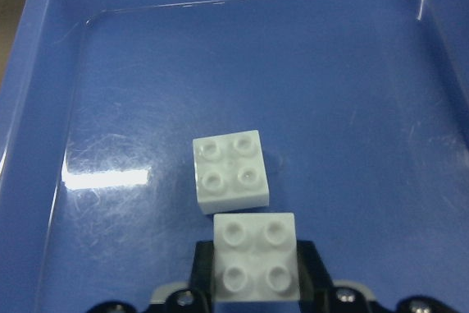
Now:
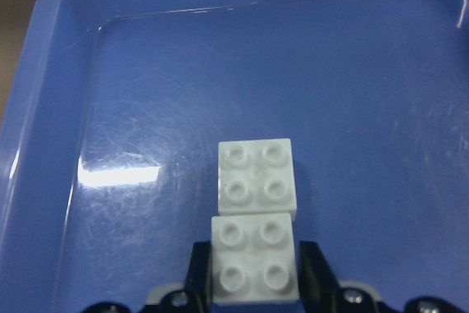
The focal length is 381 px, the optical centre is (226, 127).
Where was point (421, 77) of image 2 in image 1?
[381, 65]
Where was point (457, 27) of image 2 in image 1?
[418, 20]
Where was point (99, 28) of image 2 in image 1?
[87, 22]
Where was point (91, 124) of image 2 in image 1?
[79, 109]
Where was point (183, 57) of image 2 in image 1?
[165, 47]
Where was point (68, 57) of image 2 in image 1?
[57, 47]
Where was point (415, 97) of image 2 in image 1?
[375, 82]
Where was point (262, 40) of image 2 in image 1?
[238, 32]
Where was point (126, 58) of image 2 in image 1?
[112, 49]
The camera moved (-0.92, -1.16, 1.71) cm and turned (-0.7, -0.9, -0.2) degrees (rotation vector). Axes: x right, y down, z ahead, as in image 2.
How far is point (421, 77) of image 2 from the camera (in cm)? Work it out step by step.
Same point in image 1: (381, 65)
Lens distortion: small
With the camera's turn undone = (381, 65) rotated by (0.7, 0.9, 0.2) degrees = (389, 60)
Parallax in x = 389 - 421 = -32 px
Pixels from centre = 389 - 226 = 163 px
Depth = (focal length · move right - pixels from centre · move ahead) / parallax = (381 · (-0.92) - 163 · 1.71) / (-32) = (-350.52 - 278.73) / (-32) = -629.25 / (-32) = 19.7 cm
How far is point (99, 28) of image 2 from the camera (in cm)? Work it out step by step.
Same point in image 1: (87, 22)
Lens distortion: small
With the camera's turn undone = (87, 22) rotated by (0.7, 0.9, 0.2) degrees = (94, 17)
Parallax in y = 17 - 28 = -11 px
Pixels from centre = 17 - 127 = -110 px
Depth = (focal length · move down - pixels from centre · move ahead) / parallax = (381 · (-1.16) - (-110) · 1.71) / (-11) = (-441.96 - (-188.1)) / (-11) = -253.86 / (-11) = 23.1 cm
